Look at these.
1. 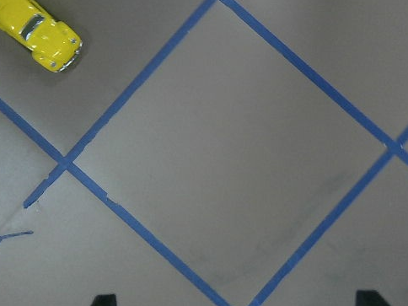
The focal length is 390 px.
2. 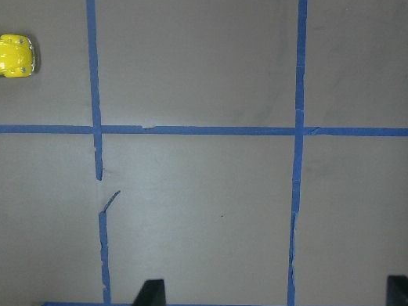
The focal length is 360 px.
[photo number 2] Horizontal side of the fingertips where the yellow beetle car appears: left
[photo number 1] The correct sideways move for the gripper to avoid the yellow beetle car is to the right.
